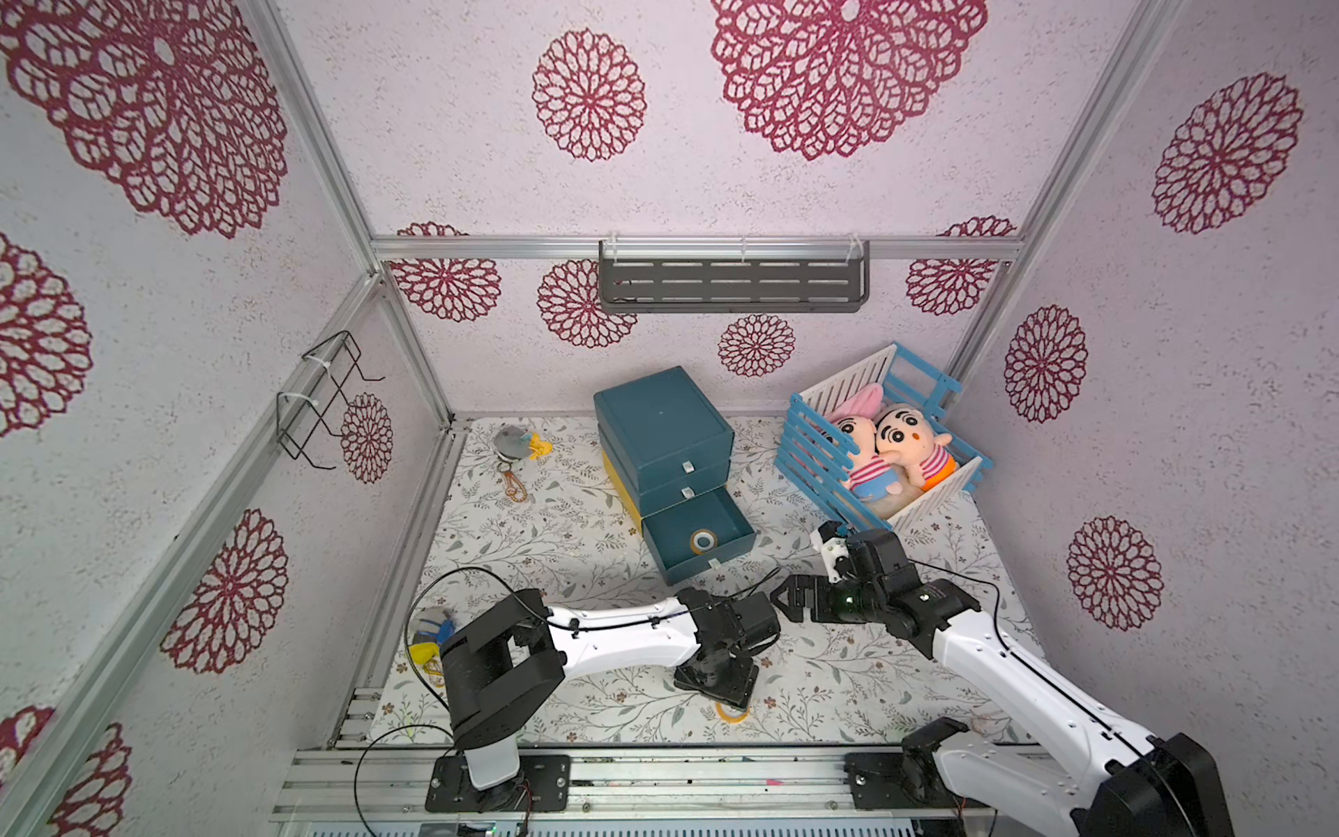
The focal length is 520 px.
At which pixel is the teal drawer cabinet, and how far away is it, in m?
(667, 449), 0.869 m
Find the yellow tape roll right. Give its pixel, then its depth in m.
(701, 541), 1.012 m
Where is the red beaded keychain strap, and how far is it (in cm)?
(514, 487), 110.4 cm
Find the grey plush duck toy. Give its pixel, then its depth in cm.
(511, 440), 109.9 cm
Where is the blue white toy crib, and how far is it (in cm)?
(869, 441), 98.8 cm
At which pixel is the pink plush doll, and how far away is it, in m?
(870, 473), 0.981 m
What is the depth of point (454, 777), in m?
0.757
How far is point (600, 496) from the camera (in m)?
1.096
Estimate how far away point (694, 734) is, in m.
0.802
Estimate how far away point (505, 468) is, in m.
1.136
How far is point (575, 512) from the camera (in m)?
1.065
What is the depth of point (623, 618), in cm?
52.9
